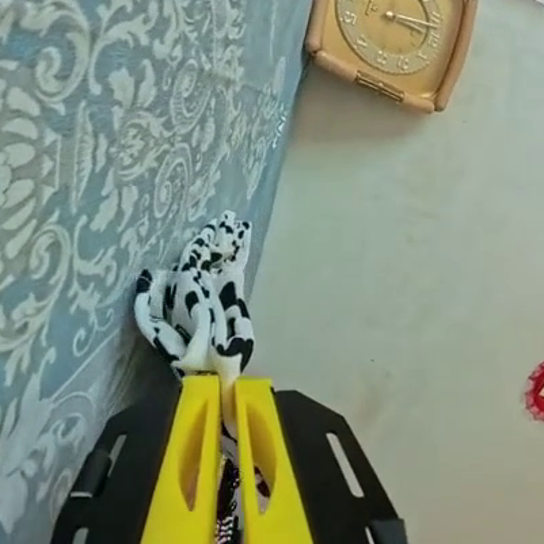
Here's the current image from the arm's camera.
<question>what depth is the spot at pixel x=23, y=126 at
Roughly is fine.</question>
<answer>approximately 12 cm</answer>
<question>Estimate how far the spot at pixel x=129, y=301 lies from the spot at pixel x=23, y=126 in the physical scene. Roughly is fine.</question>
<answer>approximately 17 cm</answer>
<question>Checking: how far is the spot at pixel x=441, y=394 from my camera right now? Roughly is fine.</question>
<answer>approximately 128 cm</answer>
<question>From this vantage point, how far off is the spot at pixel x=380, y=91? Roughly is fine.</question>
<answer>approximately 86 cm</answer>
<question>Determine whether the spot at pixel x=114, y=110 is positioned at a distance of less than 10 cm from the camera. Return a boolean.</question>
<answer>false</answer>
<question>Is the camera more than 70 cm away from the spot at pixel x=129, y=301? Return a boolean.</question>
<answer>false</answer>
